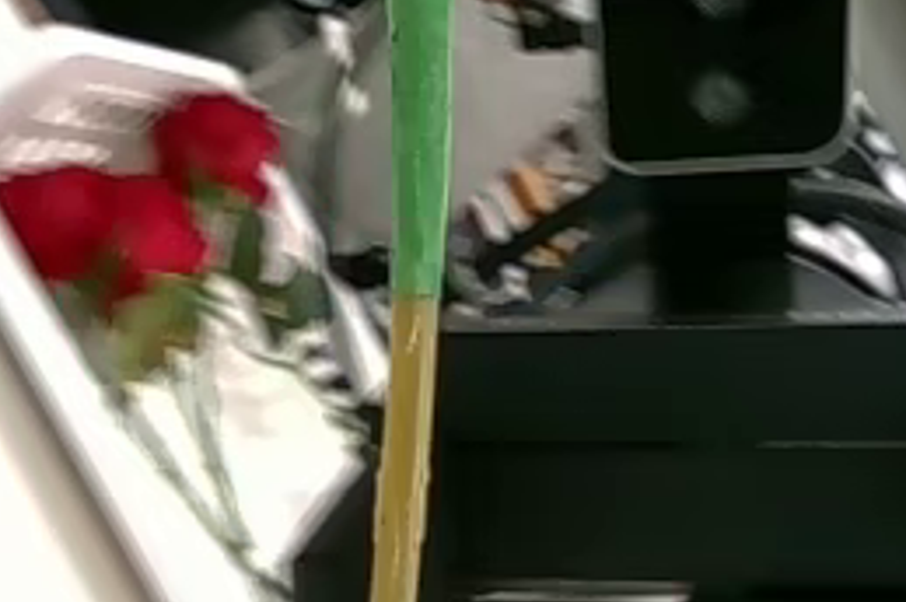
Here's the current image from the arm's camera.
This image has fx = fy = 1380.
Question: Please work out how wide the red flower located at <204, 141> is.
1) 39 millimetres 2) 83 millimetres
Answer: 2

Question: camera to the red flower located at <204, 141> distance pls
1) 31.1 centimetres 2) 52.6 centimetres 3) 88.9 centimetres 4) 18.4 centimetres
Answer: 3

